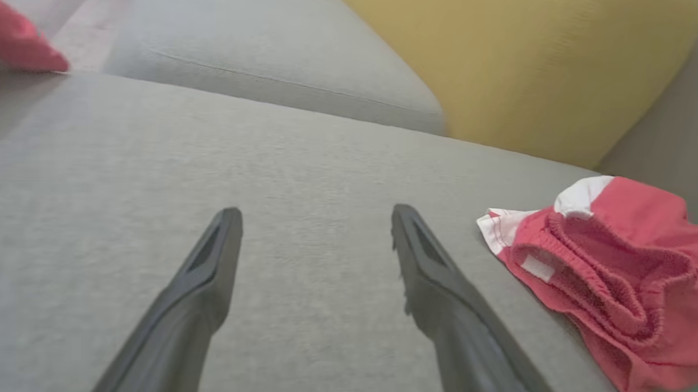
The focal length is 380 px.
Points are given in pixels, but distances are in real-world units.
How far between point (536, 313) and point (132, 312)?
0.237m

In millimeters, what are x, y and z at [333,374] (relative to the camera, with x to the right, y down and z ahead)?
(-7, 81, 173)

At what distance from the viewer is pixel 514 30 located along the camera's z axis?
64.3 cm

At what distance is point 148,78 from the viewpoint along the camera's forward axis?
1.539ft

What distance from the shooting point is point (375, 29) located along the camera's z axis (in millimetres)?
1056

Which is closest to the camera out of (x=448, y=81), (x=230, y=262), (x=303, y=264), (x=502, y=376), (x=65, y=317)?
(x=502, y=376)

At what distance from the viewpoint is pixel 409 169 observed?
1.154ft

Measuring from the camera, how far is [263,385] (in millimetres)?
157

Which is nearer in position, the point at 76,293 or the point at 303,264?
the point at 76,293

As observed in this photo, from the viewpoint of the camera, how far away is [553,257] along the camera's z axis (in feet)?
0.882

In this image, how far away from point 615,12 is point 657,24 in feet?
0.293

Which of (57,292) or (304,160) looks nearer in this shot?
(57,292)

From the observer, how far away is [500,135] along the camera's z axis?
684 millimetres

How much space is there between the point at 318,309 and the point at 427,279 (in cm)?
12.4

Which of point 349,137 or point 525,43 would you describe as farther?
point 525,43

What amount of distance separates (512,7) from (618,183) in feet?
1.541

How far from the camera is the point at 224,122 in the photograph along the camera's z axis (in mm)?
309

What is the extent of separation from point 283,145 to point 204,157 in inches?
2.77

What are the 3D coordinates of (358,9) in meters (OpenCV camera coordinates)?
(0.030, -0.582, 1.168)

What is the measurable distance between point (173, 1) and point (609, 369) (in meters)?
0.692

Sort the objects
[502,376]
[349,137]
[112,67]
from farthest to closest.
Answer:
1. [112,67]
2. [349,137]
3. [502,376]

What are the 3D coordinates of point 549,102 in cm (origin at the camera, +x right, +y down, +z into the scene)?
(32.7, -15.4, 64.2)

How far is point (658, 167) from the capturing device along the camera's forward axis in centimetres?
72.8
